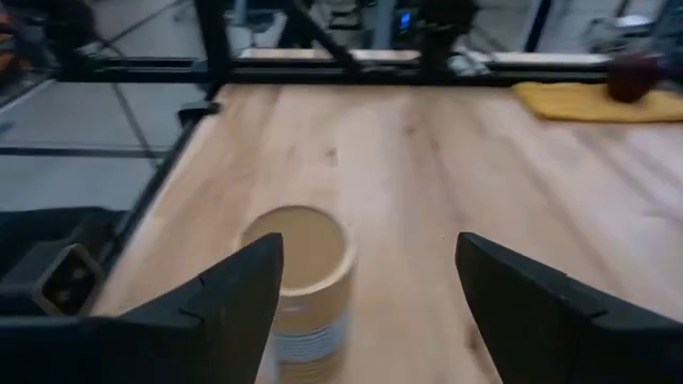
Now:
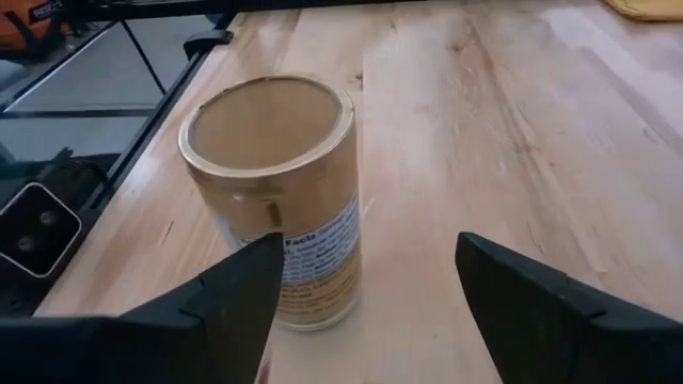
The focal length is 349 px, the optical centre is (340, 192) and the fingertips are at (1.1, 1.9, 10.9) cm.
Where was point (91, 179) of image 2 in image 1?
[105, 237]
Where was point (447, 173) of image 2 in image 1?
[402, 237]
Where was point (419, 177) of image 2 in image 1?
[381, 240]
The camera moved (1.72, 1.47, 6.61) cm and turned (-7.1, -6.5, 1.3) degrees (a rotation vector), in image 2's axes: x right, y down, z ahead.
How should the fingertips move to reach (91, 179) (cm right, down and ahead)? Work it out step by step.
Same point in image 1: (105, 237)
Lens distortion: small
Corrected for the turn = (105, 237) rotated by (7.1, 6.5, -1.3) degrees = (161, 196)
Disparity in x = 161 - 91 = 70 px
Pixels from centre = 161 - 340 = -179 px
Depth = (focal length * move right - pixels from centre * move ahead) / disparity = (349 * 1.72 - (-179) * 6.61) / 70 = (600.28 - (-1183.19)) / 70 = 1783.47 / 70 = 25.5 cm
Right of the camera: about -18.5 cm
Down from the camera: about -0.9 cm
Offset = (right, down, depth) - fingertips = (-18.5, -0.9, 25.5) - (1.1, 1.9, 10.9) = (-19.6, -2.8, 14.6) cm
Between the fingers? no
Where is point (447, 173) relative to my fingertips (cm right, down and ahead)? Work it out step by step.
Same point in image 1: (402, 237)
Lens distortion: small, but the shift is too small to rely on once the turn is undone
Depth: about 24.8 cm
Right of the camera = (x - centre x) * depth / focal length = (447 - 340) * 24.8 / 349 = 7.6 cm
Down from the camera = (y - centre y) * depth / focal length = (173 - 192) * 24.8 / 349 = -1.4 cm
Offset = (right, down, depth) - fingertips = (7.6, -1.4, 24.8) - (1.1, 1.9, 10.9) = (6.5, -3.3, 13.9) cm
Between the fingers? no
